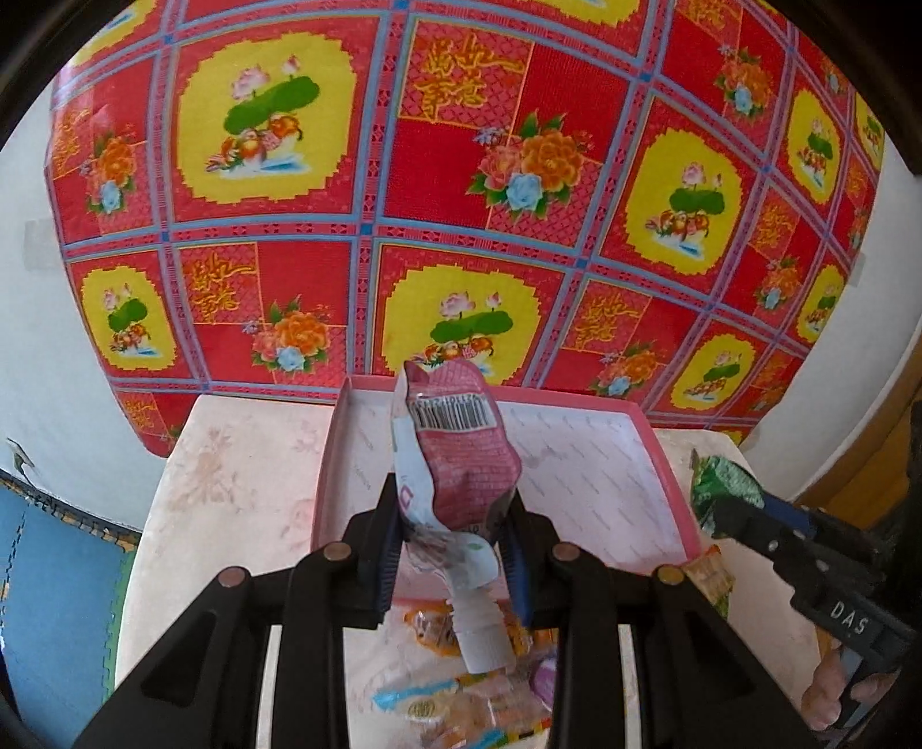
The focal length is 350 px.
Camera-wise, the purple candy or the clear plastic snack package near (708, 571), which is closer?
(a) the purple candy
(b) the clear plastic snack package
(a) the purple candy

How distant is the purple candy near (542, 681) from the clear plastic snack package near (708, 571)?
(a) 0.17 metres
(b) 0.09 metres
(a) 0.17 metres

